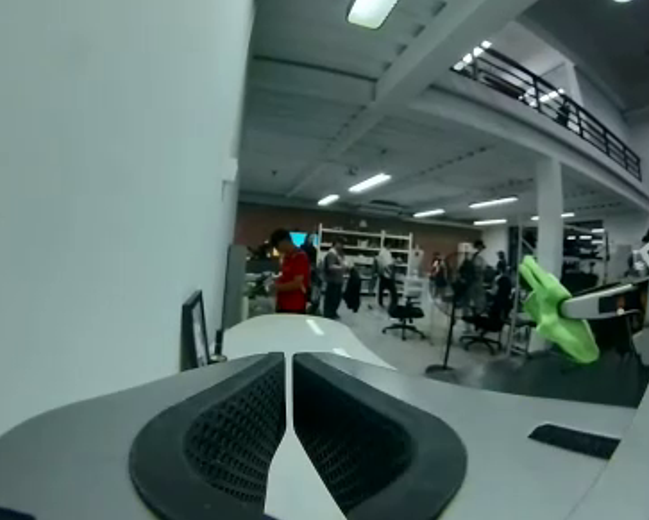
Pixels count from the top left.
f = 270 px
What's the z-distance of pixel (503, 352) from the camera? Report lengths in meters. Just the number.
3.473
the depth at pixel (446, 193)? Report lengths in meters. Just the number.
4.490
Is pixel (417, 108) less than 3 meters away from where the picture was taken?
yes
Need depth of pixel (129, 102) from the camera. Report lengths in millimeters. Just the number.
159
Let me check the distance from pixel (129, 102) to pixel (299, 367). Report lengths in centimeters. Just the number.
22.9
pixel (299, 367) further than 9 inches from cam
no
